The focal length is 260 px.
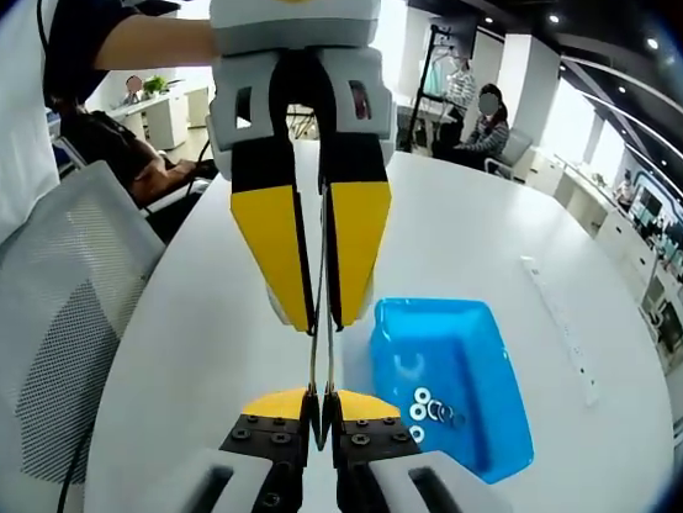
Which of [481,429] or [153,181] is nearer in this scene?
[481,429]

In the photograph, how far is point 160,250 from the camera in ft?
0.960

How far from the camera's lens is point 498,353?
19.7 cm

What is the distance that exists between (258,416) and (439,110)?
2.301 meters

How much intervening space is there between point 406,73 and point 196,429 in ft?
14.248

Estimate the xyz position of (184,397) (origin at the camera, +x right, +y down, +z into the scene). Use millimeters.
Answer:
(-132, 119, 167)

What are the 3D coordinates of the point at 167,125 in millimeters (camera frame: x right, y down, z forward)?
(-2078, -1661, 2362)

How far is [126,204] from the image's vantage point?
0.238 meters

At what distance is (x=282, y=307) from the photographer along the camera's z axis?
76 mm

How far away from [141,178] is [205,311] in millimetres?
641

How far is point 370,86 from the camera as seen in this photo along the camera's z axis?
97 millimetres

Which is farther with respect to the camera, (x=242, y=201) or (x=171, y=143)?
(x=171, y=143)

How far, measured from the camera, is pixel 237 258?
30.1 centimetres

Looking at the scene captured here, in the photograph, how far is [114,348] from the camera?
0.195m

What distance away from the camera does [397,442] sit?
64mm

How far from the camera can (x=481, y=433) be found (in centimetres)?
17.3

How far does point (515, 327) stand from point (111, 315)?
0.497 metres

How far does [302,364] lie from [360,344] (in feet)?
0.194

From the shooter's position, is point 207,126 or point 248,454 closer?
point 248,454

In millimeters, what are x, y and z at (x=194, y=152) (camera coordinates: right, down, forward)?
(-1650, -1226, 2467)

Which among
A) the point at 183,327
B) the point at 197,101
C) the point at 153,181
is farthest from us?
the point at 197,101

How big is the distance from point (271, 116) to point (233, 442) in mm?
114

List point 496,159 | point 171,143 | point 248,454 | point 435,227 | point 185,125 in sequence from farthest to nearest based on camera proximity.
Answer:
point 185,125 > point 171,143 > point 496,159 > point 435,227 > point 248,454
